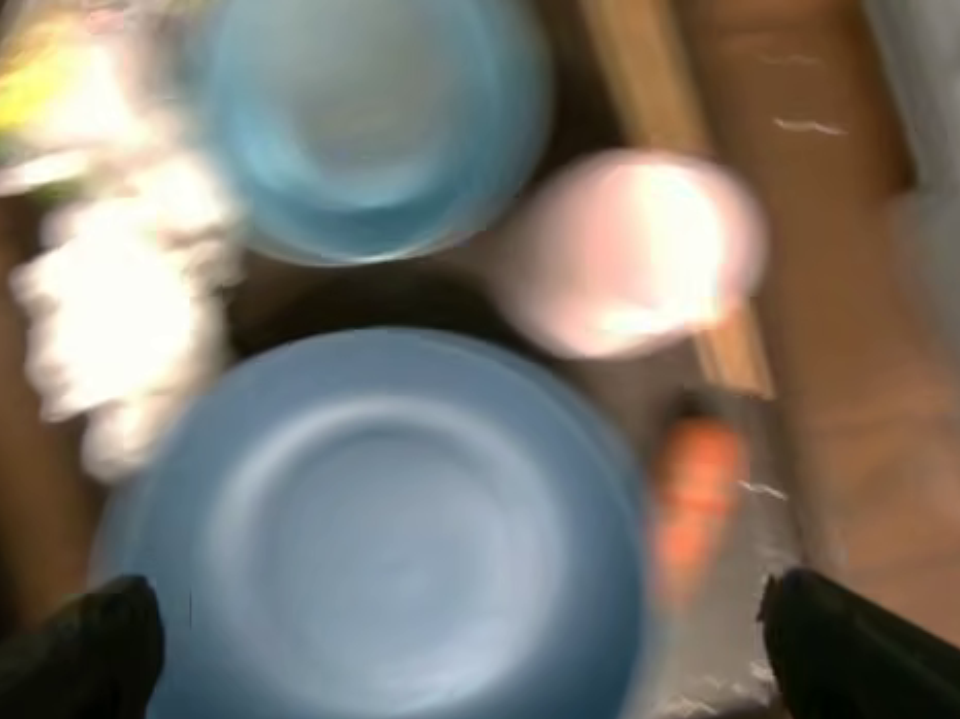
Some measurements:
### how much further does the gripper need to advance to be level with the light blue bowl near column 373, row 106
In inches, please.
9.0 in

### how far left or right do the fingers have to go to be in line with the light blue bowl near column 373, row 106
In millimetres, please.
Left 35 mm

